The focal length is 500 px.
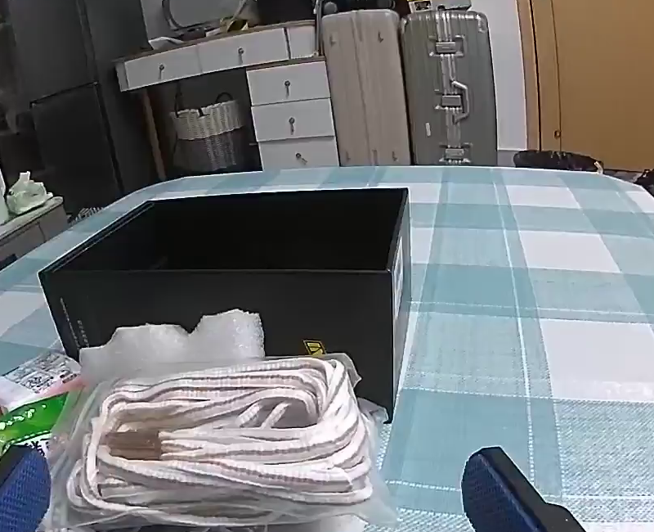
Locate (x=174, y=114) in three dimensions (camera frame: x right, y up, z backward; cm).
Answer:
(-67.3, 69.9, -214.3)

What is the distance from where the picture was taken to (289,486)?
0.125 meters

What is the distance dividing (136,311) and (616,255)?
0.354 m

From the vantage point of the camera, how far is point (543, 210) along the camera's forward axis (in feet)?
1.517

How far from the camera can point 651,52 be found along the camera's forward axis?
6.258 feet

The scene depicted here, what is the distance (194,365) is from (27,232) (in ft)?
3.513

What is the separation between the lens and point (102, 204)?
93.76 inches

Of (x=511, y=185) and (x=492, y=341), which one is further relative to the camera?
(x=511, y=185)

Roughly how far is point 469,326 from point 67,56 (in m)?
2.454

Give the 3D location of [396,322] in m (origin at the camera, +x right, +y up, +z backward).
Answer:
(0.030, -0.023, -0.209)

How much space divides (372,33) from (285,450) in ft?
6.345

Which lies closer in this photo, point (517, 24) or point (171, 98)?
point (517, 24)

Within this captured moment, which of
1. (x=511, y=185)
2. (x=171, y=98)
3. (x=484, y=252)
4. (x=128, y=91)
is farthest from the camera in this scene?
(x=171, y=98)

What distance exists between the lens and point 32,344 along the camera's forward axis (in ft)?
1.006

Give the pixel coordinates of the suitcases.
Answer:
[415, 81]

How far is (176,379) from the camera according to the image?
0.168 m

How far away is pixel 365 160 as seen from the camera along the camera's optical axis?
2047mm

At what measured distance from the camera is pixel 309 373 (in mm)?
164
